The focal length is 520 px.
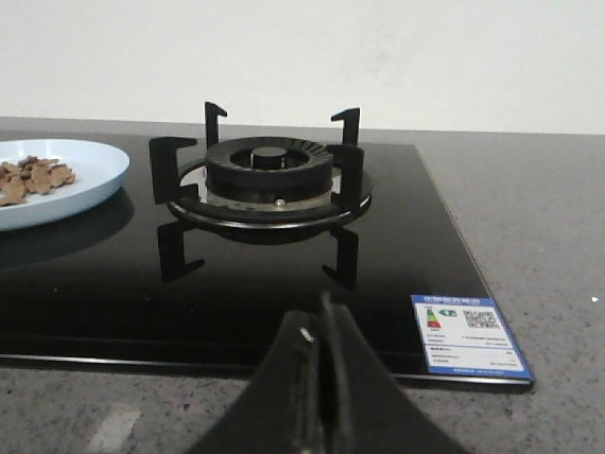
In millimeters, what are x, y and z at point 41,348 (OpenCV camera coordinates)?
(-126, 58, 258)

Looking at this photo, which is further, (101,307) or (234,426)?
(101,307)

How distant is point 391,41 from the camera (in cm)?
66.1

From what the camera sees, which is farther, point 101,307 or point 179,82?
point 179,82

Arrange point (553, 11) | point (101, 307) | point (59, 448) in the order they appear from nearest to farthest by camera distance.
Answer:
point (59, 448), point (101, 307), point (553, 11)

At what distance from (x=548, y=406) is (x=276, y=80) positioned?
0.55m

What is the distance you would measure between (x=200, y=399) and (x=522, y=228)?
0.29 metres

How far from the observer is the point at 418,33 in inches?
25.78

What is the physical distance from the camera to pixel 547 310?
302 millimetres

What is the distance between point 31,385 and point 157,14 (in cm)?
54.8

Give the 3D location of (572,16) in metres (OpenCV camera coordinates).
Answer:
(0.332, -0.259, 0.635)

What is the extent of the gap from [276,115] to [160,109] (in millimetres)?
160

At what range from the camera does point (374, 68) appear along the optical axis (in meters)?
0.68

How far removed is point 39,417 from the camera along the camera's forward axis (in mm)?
223

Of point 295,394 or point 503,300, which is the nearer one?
point 295,394

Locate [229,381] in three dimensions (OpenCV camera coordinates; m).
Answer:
(-0.033, 0.071, 0.244)

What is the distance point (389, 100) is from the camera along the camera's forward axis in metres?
0.69

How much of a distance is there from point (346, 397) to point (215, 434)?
2.0 centimetres

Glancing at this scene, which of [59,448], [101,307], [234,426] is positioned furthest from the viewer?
[101,307]

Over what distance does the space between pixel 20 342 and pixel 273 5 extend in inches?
20.56

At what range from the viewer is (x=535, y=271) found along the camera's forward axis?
344 millimetres

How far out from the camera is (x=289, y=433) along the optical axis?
0.231 ft

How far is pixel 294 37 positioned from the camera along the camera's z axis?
26.22 inches
